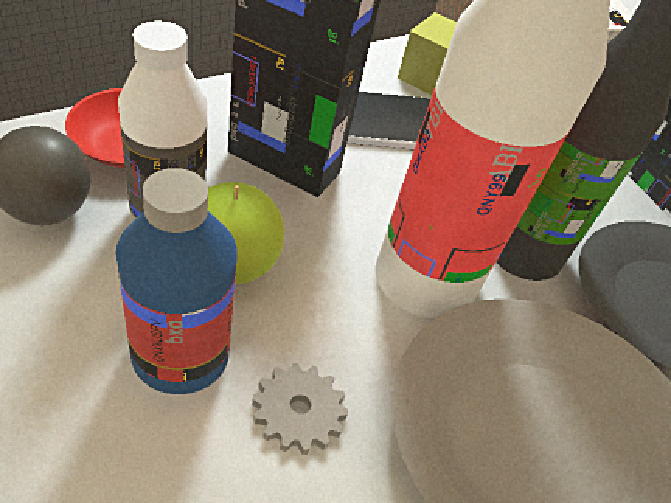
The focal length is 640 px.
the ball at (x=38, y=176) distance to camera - 40.1 centimeters
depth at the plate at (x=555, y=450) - 39.2 centimeters
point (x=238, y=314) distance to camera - 42.4 centimeters
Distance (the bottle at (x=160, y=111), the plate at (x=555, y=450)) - 31.1 centimeters
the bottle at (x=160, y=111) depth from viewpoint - 37.8 centimeters
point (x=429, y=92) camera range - 63.5 centimeters
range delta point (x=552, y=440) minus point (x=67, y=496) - 7.2 centimeters
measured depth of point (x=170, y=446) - 35.3 centimeters
